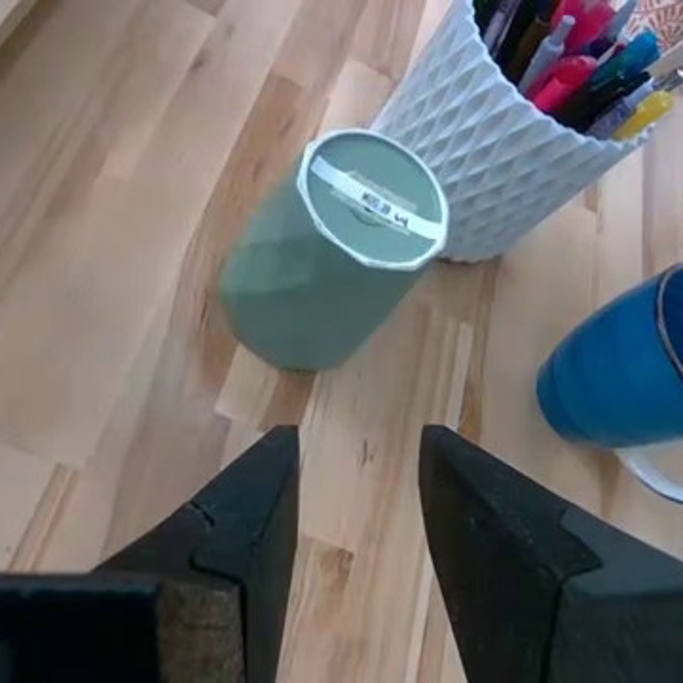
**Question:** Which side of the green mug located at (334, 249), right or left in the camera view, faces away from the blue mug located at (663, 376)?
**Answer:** left

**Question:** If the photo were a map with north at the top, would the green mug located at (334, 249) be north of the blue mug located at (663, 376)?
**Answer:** yes

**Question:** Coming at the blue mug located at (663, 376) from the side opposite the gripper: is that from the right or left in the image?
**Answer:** right

